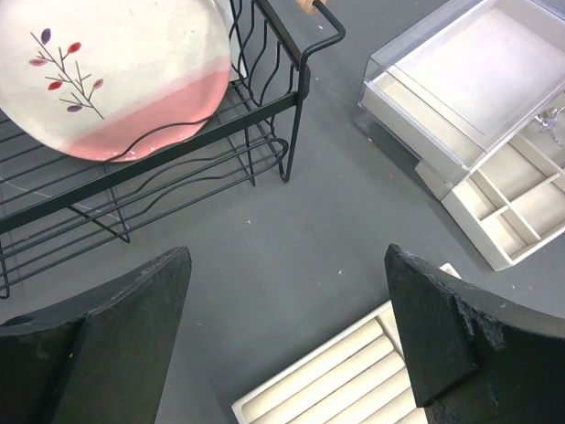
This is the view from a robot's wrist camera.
### Need to know the nearer one: the spot at [556, 382] or the spot at [239, 232].
The spot at [556, 382].

### what depth is the spot at [197, 139] at
24 centimeters.

### Which is further into the scene, the spot at [397, 259] or the spot at [218, 303]?
The spot at [218, 303].

### What's the camera's distance to the spot at [36, 290]?
35 centimeters.

### distance from camera to the spot at [537, 219]?
37 centimeters.

